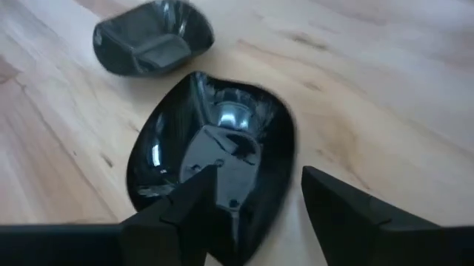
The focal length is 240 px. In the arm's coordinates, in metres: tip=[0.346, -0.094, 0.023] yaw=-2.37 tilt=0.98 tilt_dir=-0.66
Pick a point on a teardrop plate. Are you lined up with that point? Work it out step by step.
Teardrop plate: pixel (221, 140)
Going straight down, the gripper lands at: (263, 186)
Gap right in the image ~ -0.021 m
Gap up in the image ~ 0.026 m
Image right, in the arm's axes = (cos(yaw), sin(yaw)) = (cos(-2.37), sin(-2.37)) = (-0.717, -0.697)
Image up, in the arm's axes = (-sin(yaw), cos(yaw)) = (0.697, -0.717)
Move = gap right * image right + gap up * image up = -0.021 * (-0.717, -0.697) + 0.026 * (0.697, -0.717) = (0.033, -0.004) m
Goal = tip + move = (0.346, -0.094) + (0.033, -0.004) = (0.379, -0.098) m
Length of the move = sqrt(0.033**2 + (-0.004)**2) = 0.033 m
Lined up (within 0.02 m)? 0.033 >= 0.02, so no
